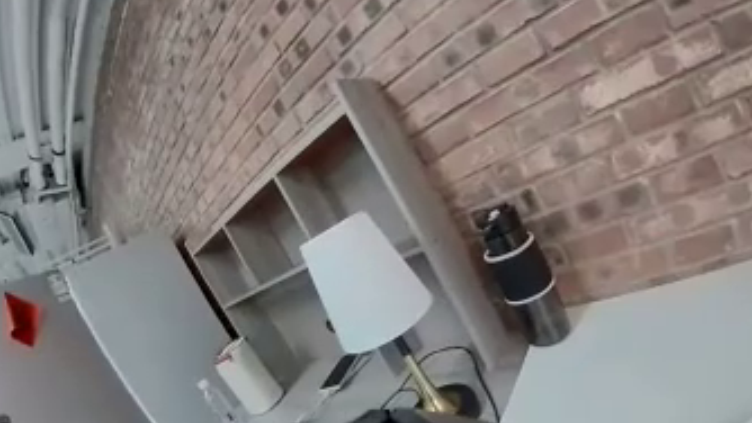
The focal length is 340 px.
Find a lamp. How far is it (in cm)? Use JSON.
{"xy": [372, 295], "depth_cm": 46.2}
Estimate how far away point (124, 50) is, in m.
1.173
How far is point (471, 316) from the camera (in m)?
0.610
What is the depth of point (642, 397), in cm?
34.4
